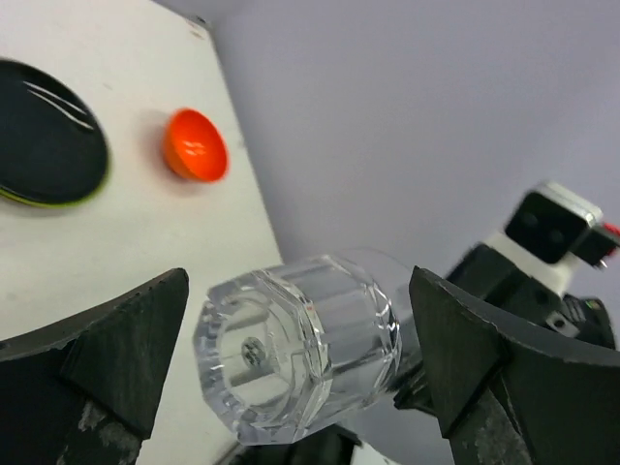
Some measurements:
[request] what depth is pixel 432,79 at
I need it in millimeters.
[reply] 656
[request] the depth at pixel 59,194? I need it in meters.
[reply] 0.372
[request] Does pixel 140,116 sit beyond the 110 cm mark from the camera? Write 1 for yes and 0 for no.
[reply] 0
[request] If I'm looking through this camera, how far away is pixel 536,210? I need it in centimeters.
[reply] 24.5
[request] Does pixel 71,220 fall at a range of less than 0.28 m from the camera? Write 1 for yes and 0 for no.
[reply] 0
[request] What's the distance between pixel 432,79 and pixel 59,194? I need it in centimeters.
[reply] 58.7
